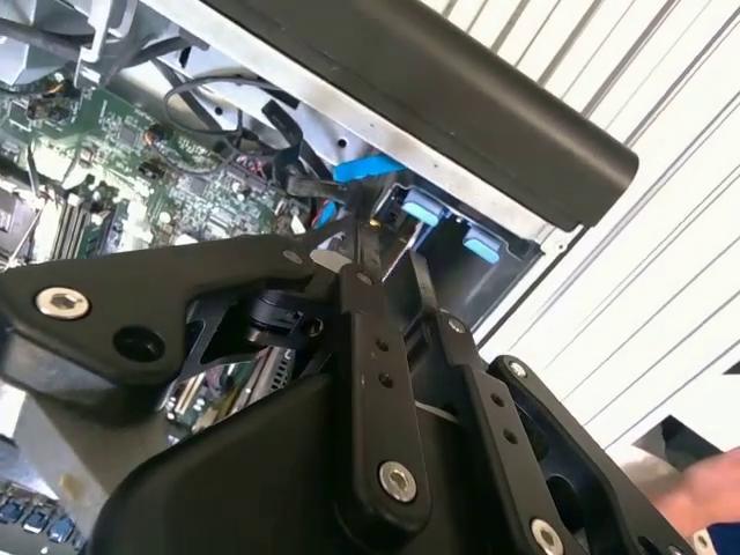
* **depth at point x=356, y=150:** 241 millimeters
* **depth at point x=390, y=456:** 69 millimeters
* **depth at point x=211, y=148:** 333 millimeters
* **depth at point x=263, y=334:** 105 millimeters
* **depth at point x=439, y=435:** 88 millimeters
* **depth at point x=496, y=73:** 161 millimeters
